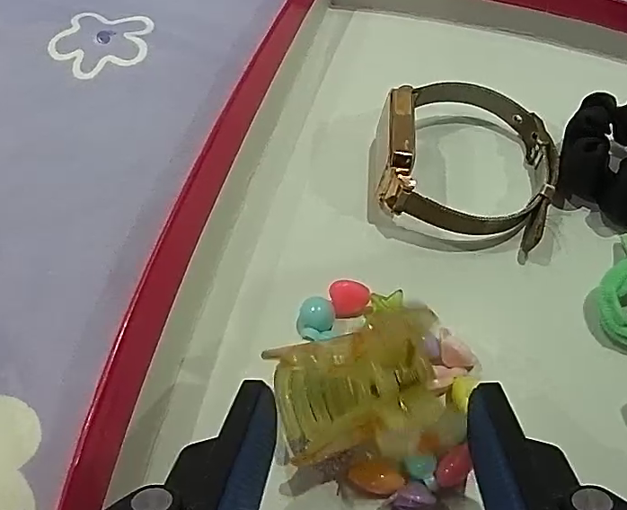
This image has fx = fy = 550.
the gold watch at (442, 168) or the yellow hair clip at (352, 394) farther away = gold watch
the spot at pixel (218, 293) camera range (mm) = 156
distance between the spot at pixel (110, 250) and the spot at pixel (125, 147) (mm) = 37
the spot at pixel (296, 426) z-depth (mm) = 121
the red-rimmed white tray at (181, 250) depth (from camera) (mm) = 145
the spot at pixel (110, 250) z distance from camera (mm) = 155
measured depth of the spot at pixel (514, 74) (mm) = 199
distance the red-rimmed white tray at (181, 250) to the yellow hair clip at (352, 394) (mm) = 61
